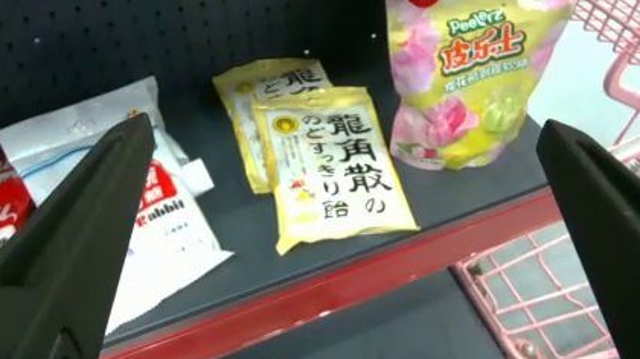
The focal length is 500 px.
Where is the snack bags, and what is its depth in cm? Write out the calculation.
Location: (328, 157)
Edges: (270, 175), (388, 153)
Span in pixels = sqrt((388 - 270)^2 + (175 - 153)^2) = 120 px
True span ≈ 12.2 cm
Depth = focal length * true span / span in pixels = 500 * 12.2 / 120 = 50.8 cm
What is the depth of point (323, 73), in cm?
59.2
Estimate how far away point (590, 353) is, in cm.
86.4
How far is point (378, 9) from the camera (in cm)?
62.9
